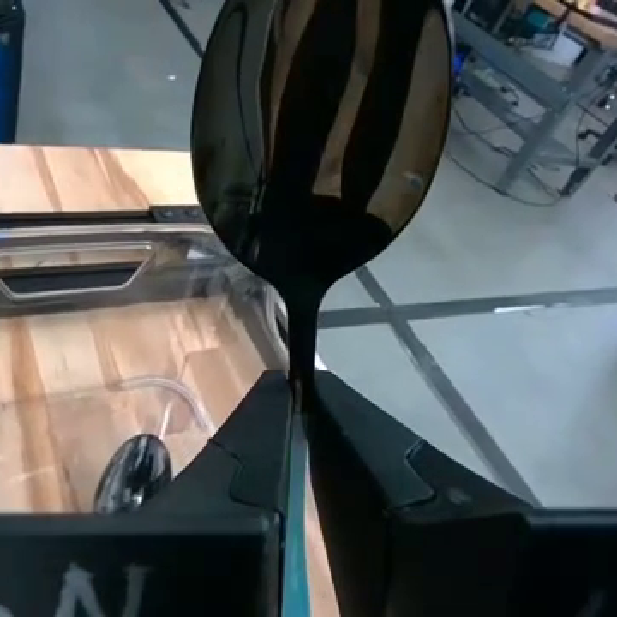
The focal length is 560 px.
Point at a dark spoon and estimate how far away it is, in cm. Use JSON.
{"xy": [321, 96], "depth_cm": 9.0}
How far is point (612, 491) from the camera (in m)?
1.602
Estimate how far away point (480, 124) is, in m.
3.419
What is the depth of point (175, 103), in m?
2.542
